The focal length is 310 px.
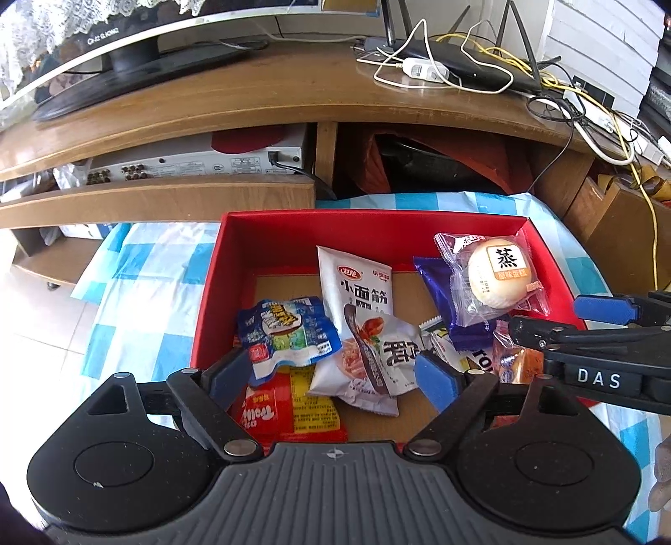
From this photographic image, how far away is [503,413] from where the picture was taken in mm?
84

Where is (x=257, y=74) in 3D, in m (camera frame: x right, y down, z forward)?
(-0.096, -0.259, 0.318)

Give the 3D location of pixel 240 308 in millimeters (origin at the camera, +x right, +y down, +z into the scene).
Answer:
(-78, 21, 250)

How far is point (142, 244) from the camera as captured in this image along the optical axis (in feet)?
1.013

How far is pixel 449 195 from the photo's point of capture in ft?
1.201

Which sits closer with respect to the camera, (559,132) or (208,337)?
(208,337)

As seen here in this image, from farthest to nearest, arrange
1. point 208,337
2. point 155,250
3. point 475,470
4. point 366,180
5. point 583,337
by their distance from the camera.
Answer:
1. point 366,180
2. point 155,250
3. point 208,337
4. point 583,337
5. point 475,470

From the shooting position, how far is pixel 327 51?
1.356 feet

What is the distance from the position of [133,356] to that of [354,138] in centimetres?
34.1

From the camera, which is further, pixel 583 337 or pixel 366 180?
pixel 366 180

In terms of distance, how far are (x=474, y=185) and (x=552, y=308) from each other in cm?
25.1

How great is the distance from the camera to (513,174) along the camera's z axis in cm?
45.7

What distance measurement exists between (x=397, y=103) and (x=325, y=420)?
0.905ft

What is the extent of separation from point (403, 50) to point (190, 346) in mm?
453

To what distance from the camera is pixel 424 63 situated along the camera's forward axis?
314 mm

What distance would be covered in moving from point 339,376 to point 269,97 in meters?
0.253

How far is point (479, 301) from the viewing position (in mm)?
232

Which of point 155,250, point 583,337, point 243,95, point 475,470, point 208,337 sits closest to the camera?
point 475,470

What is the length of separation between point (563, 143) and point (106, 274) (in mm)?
624

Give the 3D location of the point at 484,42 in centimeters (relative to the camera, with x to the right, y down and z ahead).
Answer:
(30.2, -48.5, 44.0)

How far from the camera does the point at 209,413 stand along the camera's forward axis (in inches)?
2.84

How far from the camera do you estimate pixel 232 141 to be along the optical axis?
1.050 feet

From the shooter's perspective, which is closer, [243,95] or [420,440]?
[420,440]
